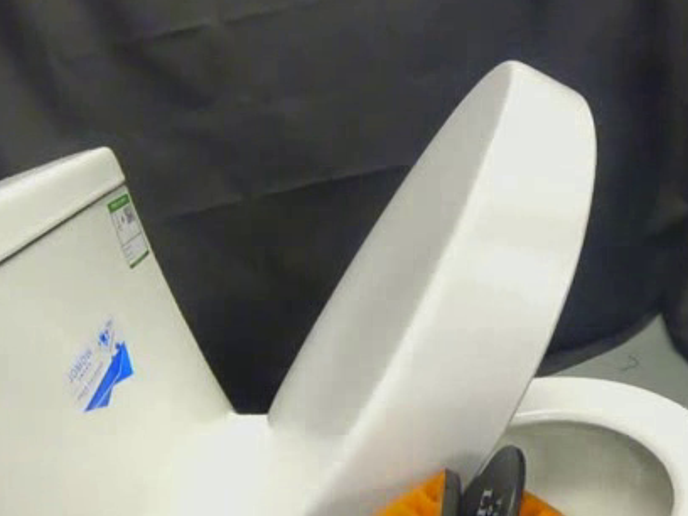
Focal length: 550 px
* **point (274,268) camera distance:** 40.3 inches
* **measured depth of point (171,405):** 15.8 inches
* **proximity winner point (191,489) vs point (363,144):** point (191,489)
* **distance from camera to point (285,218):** 39.4 inches
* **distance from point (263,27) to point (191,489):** 33.8 inches
